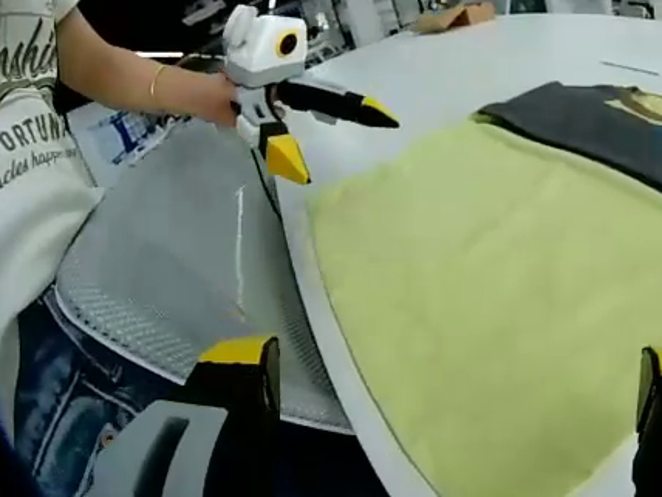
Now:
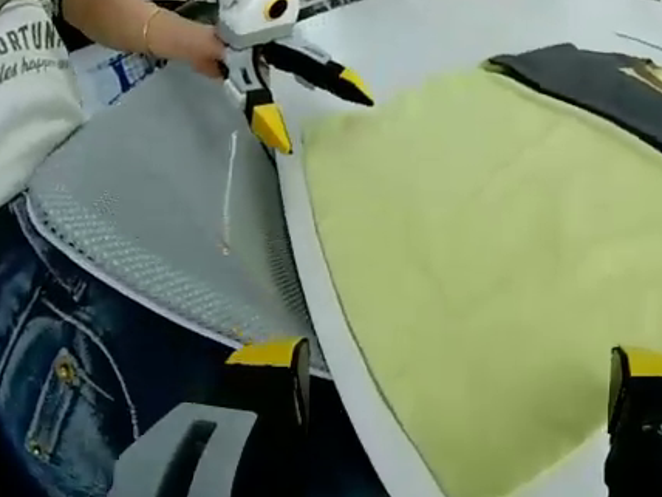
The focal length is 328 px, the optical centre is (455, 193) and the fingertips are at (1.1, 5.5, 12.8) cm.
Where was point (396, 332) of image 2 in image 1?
[409, 388]
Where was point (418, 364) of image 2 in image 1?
[430, 416]
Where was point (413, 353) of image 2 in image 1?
[426, 408]
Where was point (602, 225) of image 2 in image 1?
[595, 269]
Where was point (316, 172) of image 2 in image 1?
[323, 241]
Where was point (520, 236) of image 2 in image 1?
[517, 288]
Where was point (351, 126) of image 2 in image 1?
[350, 195]
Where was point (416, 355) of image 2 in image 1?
[429, 409]
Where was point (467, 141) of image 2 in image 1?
[461, 200]
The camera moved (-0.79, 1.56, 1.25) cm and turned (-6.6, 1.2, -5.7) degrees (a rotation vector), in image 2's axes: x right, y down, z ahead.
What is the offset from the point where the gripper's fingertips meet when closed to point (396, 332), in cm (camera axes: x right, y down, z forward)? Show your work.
Same point in image 1: (409, 388)
Lens distortion: too large to triangulate
Depth ≈ 15.2 cm
Right of the camera ≈ -2.9 cm
Down from the camera ≈ 6.9 cm
Offset = (right, down, depth) - fingertips = (-2.9, 6.9, 15.2) - (1.1, 5.5, 12.8) = (-4.0, 1.4, 2.4) cm
Between the fingers? no
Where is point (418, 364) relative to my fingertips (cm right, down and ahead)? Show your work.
Same point in image 1: (430, 416)
Lens distortion: too large to triangulate
Depth ≈ 13.7 cm
Right of the camera ≈ -1.7 cm
Down from the camera ≈ 7.9 cm
Offset = (right, down, depth) - fingertips = (-1.7, 7.9, 13.7) - (1.1, 5.5, 12.8) = (-2.8, 2.4, 0.9) cm
Between the fingers? no
